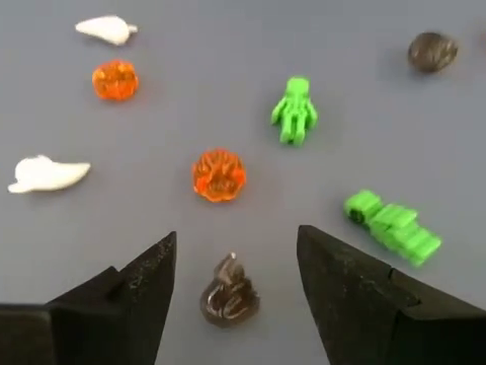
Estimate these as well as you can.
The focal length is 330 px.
Operator: From the camera's view, which side of the white ghost at column 43, row 175 should you push, right or left, to slide it away from the green skeleton at column 295, row 113?
Robot: right
Operator: The arm sets a ruler down so it separates the white ghost at column 43, row 175 from the green skeleton at column 295, row 113. Which side of the ruler is the white ghost at column 43, row 175 on in the image, left or right?
Robot: left
Operator: If you ran np.flipud on the photo, which side would the orange pumpkin at column 114, row 80 appear on, right or left?
Robot: left
